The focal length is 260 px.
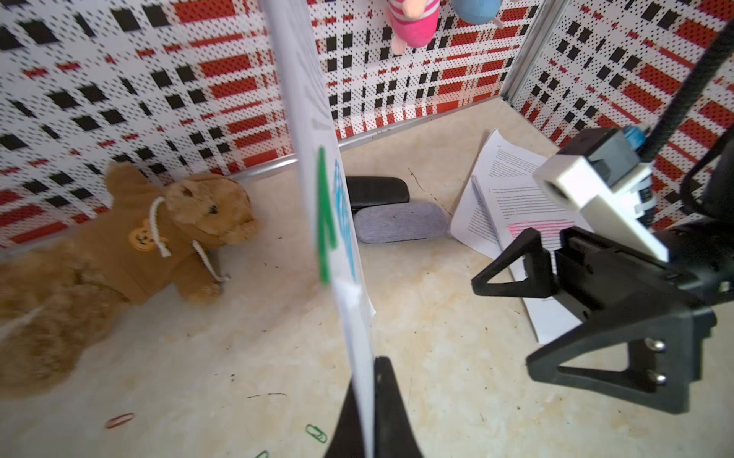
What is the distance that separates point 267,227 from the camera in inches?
17.51

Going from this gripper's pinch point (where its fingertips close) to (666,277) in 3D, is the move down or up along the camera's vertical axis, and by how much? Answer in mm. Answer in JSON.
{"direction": "up", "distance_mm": 22}

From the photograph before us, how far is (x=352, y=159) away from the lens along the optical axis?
0.540 meters

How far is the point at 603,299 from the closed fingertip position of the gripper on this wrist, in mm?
207

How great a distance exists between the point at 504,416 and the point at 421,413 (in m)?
0.110

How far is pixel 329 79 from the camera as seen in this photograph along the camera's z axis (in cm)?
48.9

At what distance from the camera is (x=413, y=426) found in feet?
1.050

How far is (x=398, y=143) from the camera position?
57.5cm

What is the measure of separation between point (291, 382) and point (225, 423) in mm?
83

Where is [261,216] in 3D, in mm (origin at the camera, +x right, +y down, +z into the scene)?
(-193, -17, 454)

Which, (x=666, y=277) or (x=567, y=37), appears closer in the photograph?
(x=666, y=277)

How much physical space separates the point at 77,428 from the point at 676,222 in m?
1.015

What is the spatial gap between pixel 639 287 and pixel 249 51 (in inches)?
19.91

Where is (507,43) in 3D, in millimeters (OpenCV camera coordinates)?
(327, -412, 616)

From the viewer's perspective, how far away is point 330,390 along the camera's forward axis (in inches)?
13.08

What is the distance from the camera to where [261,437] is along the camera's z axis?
30.4cm

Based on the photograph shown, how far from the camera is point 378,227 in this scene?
41.7cm

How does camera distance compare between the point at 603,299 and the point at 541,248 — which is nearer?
the point at 603,299

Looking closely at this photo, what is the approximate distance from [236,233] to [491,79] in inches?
27.91

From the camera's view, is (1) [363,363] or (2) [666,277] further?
(2) [666,277]

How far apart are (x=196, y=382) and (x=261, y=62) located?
44.0 cm

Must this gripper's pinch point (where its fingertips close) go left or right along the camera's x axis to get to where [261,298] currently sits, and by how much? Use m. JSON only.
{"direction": "left", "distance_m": 0.164}

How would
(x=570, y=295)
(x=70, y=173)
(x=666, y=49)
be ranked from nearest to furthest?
1. (x=570, y=295)
2. (x=70, y=173)
3. (x=666, y=49)

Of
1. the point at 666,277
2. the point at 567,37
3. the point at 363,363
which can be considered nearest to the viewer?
the point at 363,363

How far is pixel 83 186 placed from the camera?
413mm

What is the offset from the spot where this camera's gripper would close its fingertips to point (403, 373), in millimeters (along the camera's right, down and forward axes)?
(44, 136, 253)

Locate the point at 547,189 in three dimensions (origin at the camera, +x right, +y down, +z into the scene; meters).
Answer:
(0.129, -0.025, 0.187)
